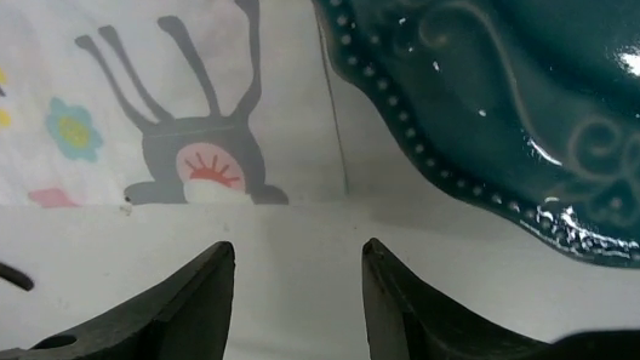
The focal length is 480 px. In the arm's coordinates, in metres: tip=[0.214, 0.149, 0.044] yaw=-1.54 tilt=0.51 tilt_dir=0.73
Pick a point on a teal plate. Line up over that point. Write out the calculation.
Teal plate: pixel (506, 39)
Where the gripper would land: (322, 211)
Error right in the image ≈ 0.051 m
Error up in the image ≈ 0.063 m
Image right, in the arm's axes = (cos(yaw), sin(yaw)) = (cos(-1.54), sin(-1.54)) = (0.031, -1.000)
Image up, in the arm's axes = (-sin(yaw), cos(yaw)) = (1.000, 0.031)
Move = error right × image right + error up × image up = 0.051 × (0.031, -1.000) + 0.063 × (1.000, 0.031) = (0.065, -0.049) m
Goal = tip + move = (0.214, 0.149) + (0.065, -0.049) = (0.279, 0.100) m
Distance to move = √(0.065² + (-0.049)²) = 0.081 m
Lined up to begin with (within 0.02 m)? 0.081 ≥ 0.02, so no
